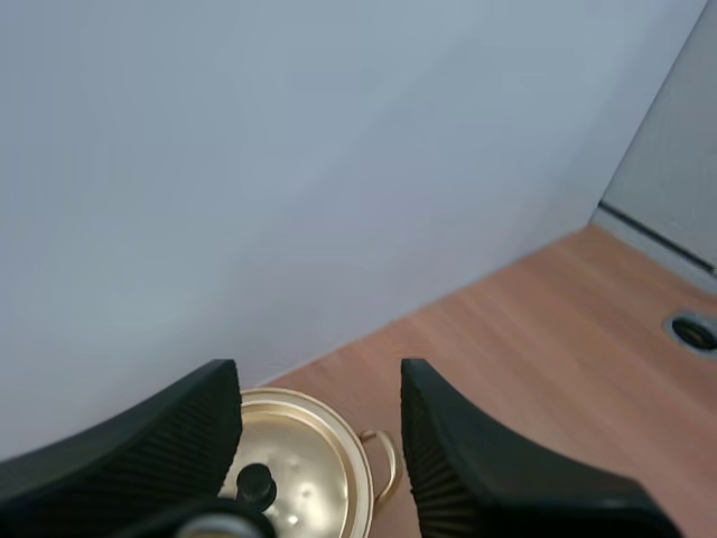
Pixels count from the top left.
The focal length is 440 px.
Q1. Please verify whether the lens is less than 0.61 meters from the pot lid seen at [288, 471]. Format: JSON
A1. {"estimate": true}

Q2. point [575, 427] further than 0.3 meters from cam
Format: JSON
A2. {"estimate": true}

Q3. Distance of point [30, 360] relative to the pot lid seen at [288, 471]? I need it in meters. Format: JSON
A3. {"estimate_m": 0.190}

